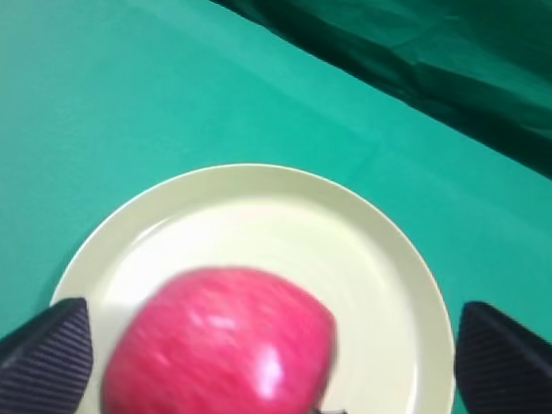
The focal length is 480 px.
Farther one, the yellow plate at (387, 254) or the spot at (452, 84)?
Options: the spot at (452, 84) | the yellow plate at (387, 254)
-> the spot at (452, 84)
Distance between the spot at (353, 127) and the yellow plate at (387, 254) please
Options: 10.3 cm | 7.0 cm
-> 10.3 cm
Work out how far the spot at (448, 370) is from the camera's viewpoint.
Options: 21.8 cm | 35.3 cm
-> 21.8 cm
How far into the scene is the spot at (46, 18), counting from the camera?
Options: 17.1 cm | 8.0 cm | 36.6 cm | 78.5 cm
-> 36.6 cm
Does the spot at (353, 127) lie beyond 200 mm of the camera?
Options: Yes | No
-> Yes
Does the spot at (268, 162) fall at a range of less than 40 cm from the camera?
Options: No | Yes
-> Yes
